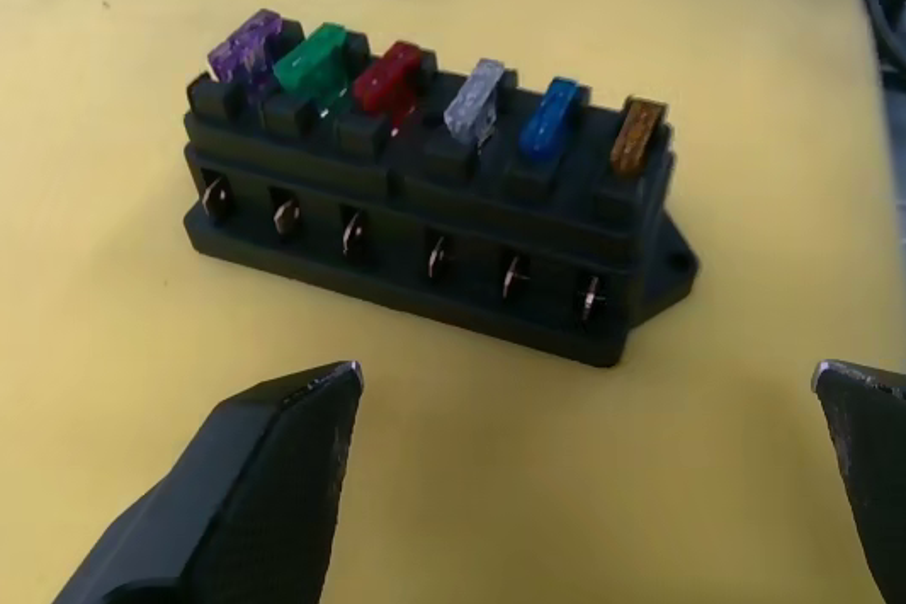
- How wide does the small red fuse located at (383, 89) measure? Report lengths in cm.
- 1.1 cm
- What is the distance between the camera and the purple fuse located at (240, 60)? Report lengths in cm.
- 13.2 cm
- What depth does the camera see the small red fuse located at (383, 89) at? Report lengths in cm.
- 12.6 cm
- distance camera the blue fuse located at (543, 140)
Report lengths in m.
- 0.118 m
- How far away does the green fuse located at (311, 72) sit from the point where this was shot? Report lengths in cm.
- 13.0 cm
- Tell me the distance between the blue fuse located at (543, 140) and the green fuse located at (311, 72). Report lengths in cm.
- 4.9 cm
